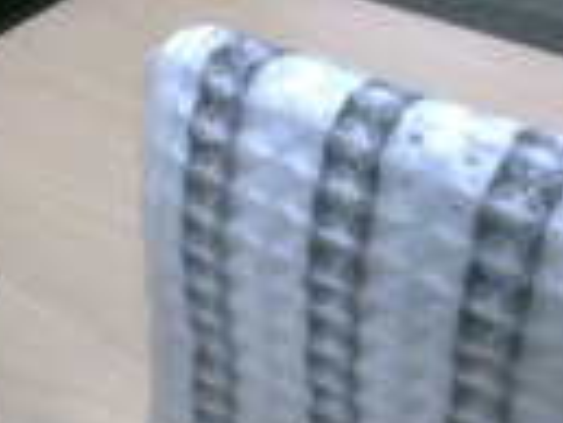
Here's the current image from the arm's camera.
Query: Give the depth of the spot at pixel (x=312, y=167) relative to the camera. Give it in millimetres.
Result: The distance between the lens and the spot at pixel (x=312, y=167) is 196 mm.
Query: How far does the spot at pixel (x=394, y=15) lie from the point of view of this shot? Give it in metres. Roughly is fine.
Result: The spot at pixel (x=394, y=15) appears at a camera distance of 0.60 m.
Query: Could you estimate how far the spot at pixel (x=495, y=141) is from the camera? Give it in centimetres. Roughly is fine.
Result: Looking through the camera, the spot at pixel (x=495, y=141) is about 18 cm away.
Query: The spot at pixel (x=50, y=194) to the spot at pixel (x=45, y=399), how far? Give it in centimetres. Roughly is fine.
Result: The spot at pixel (x=50, y=194) and the spot at pixel (x=45, y=399) are 14 cm apart.
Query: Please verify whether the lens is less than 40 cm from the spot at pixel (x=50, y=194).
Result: nope
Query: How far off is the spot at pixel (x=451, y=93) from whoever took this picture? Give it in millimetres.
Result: The camera sees the spot at pixel (x=451, y=93) at a depth of 532 mm.
